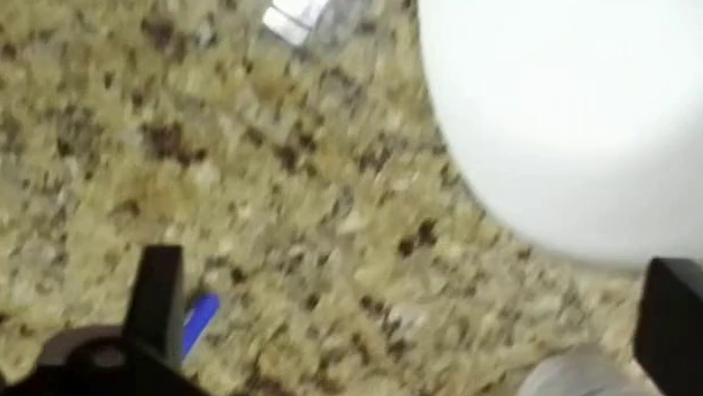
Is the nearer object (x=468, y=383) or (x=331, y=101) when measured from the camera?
(x=331, y=101)

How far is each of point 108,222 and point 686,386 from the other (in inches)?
9.27

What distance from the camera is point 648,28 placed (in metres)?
0.375

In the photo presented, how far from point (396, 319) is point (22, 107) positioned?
192 mm

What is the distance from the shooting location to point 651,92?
392mm

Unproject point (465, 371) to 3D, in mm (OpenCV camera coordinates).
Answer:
(55, 85, 423)

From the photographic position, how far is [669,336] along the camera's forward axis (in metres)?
0.157

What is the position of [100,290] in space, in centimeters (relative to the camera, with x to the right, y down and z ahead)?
(-10.4, 3.8, 34.0)

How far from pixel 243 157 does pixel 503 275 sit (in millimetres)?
143

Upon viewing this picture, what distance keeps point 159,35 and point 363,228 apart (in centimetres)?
12.2

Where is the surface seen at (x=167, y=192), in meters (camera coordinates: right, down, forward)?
(-0.074, -0.002, 0.331)

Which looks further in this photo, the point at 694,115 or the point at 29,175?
the point at 694,115

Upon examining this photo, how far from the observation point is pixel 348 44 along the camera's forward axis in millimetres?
327

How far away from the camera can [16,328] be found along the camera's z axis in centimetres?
33.6

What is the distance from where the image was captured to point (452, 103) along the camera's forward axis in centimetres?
35.0

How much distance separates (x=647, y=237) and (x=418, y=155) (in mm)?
139

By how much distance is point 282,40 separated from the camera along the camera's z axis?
31.9 centimetres

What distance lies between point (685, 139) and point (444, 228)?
0.125 meters

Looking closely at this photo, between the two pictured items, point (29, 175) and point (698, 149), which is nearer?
point (29, 175)

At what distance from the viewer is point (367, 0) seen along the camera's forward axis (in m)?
0.322

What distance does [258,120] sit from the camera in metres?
0.330
